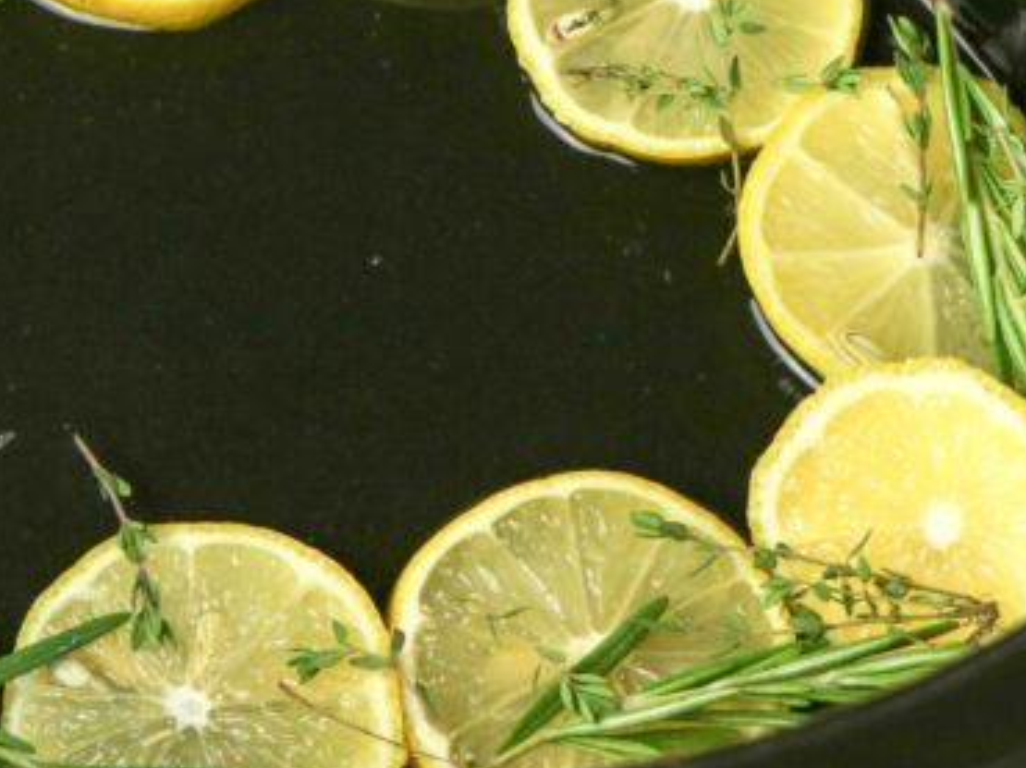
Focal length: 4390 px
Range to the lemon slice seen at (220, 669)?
roughly 0.624 m
